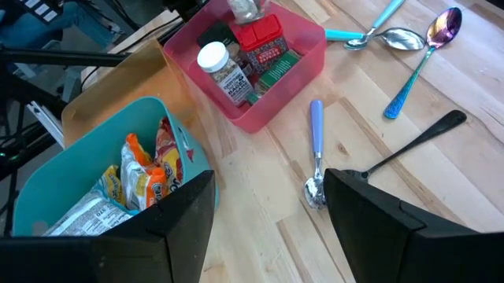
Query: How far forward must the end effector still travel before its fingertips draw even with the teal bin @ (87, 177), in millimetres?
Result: Close to 278 mm.
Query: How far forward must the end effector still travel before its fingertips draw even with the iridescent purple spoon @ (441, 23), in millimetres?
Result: Close to 282 mm.
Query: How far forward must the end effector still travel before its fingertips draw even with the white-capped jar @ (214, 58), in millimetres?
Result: Close to 271 mm.
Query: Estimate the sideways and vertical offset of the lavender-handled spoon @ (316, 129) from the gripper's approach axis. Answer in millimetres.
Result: Aligning the claw with the lavender-handled spoon @ (316, 129) in the gripper's frame takes 82 mm right and 58 mm down.
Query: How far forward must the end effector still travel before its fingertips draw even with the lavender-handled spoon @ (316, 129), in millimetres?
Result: Close to 249 mm.
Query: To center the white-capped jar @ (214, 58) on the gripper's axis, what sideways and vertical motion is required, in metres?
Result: In the gripper's frame, pointing the fingers straight at the white-capped jar @ (214, 58) calls for a shift of 0.060 m left and 0.037 m up.
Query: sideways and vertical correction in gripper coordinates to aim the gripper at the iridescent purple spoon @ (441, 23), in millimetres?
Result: Move the gripper 248 mm right and 83 mm up.
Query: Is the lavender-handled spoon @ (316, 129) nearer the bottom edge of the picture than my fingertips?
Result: No.
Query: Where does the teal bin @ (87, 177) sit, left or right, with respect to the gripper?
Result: I'd say left.
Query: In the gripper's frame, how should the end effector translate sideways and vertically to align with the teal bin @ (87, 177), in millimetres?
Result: The in-plane displacement from the gripper axis to the teal bin @ (87, 177) amounts to 282 mm left and 151 mm down.
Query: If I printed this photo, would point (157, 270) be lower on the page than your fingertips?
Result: Yes.
